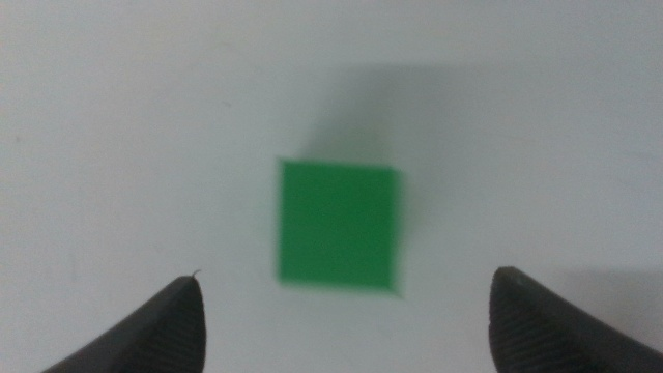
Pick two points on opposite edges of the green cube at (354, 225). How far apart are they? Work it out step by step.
Actual size ≈ 5.6 cm
Opposite edges: (281, 222), (396, 227)
Size in pixels = sqrt((396 - 281)^2 + (227 - 222)^2) = 115 px
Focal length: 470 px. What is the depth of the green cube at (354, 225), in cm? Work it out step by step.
Depth = focal length * actual size / size in pixels = 470 * 5.6 / 115 = 22.9 cm
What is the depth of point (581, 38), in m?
0.228
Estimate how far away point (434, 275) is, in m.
0.233
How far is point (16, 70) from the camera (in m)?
0.245
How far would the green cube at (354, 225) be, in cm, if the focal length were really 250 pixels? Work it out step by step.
Depth = focal length * actual size / size in pixels = 250 * 5.6 / 115 = 12.2 cm
